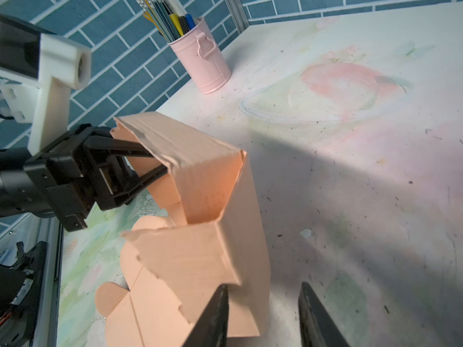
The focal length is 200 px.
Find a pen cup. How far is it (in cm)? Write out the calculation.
Position in the image: (196, 49)
Endpoints: (185, 69), (218, 47)
Size in the image = sqrt((218 - 185)^2 + (69 - 47)^2) = 40 px
Real size ≈ 8.8 cm
Depth = focal length * real size / size in the image = 200 * 8.8 / 40 = 44.0 cm
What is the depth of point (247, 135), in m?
0.33
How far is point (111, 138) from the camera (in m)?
0.19
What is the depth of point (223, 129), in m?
0.37
